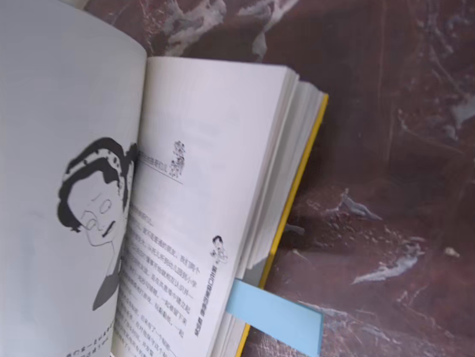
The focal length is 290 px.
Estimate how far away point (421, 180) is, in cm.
14.2
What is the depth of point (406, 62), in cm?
14.1
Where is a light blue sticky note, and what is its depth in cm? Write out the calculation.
Location: (275, 318)
Edge pixels: (231, 290), (322, 339)
Apparent size = √((322 − 231)² + (339 − 290)²) = 103 px
True size ≈ 4.9 cm
Distance from the camera = focal length × true size / apparent size = 290 × 4.9 / 103 = 13.8 cm
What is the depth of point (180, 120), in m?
0.166
